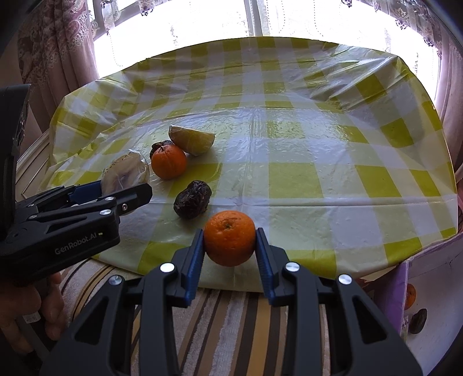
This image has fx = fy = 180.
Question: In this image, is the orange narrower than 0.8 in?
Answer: no

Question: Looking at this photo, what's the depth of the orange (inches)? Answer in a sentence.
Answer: The orange sits about 4.1 in away.

